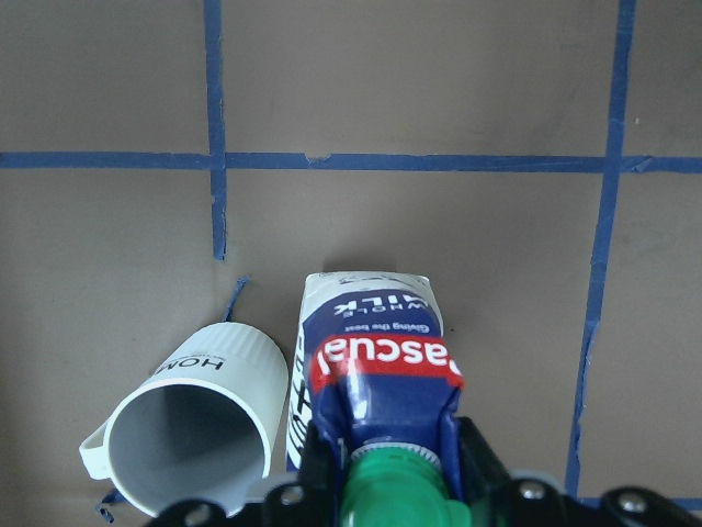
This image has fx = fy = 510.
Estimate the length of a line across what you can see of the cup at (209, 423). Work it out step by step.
Actual size ≈ 11.9 cm
Endpoints: (133, 504), (279, 349)
Size in the image = √((279 − 133)² + (504 − 349)²) = 213 px
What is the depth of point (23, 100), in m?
0.312
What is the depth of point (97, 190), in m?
0.323
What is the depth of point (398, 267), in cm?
33.1
